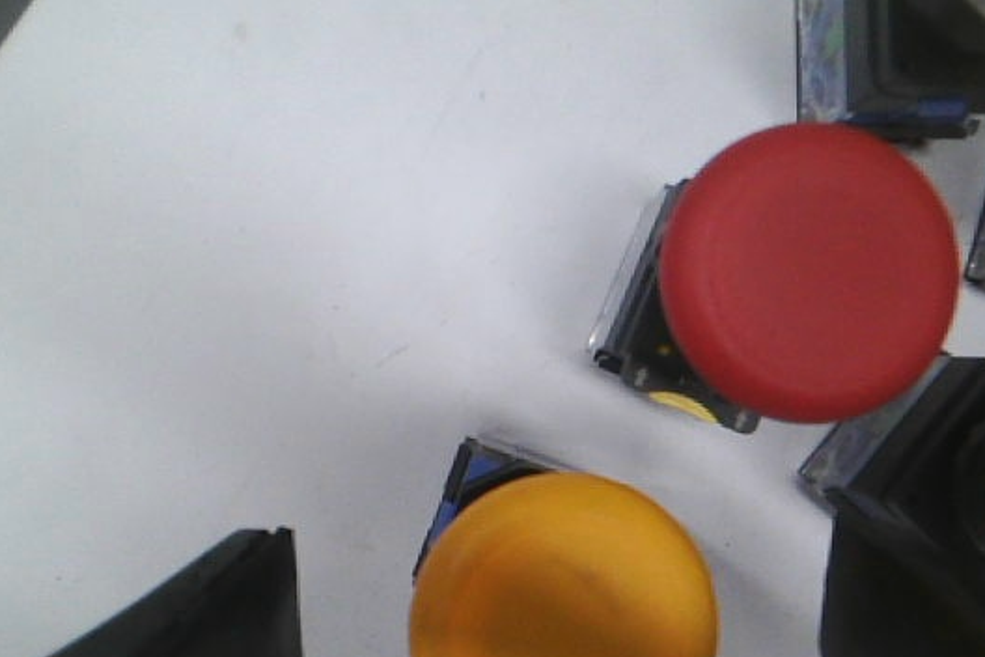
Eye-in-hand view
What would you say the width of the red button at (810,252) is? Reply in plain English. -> About 3.8cm, judging by the image.
